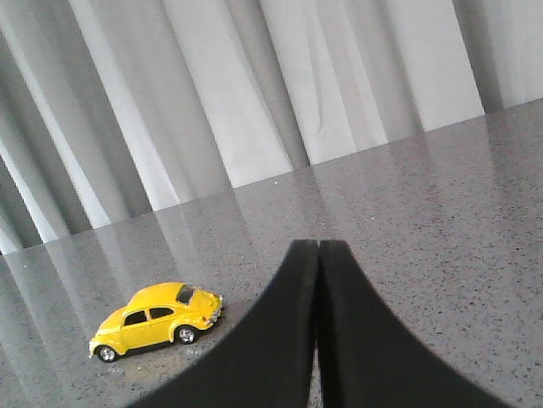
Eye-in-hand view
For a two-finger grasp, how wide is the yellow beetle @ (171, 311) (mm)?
roughly 47 mm
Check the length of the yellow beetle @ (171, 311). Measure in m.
roughly 0.102 m
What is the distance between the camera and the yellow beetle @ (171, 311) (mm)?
roughly 395 mm
